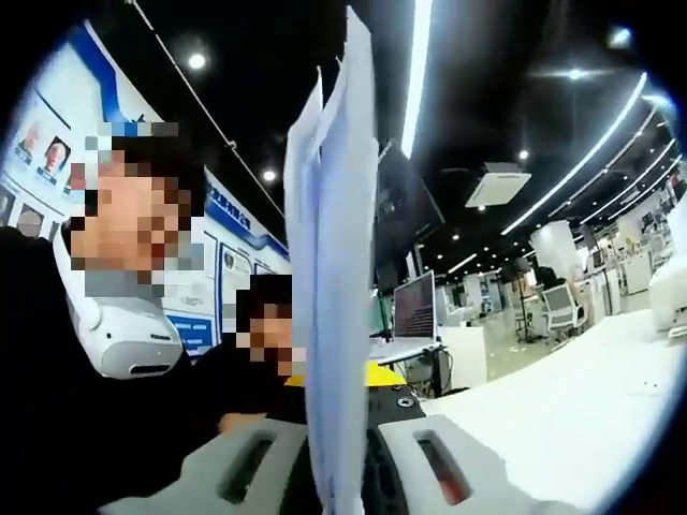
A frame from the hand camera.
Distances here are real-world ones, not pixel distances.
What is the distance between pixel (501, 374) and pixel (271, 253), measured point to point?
3.77 meters.

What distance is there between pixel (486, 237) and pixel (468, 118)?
3.62 meters.

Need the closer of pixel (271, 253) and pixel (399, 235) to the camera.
Pixel (399, 235).

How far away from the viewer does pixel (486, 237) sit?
4.71 meters.

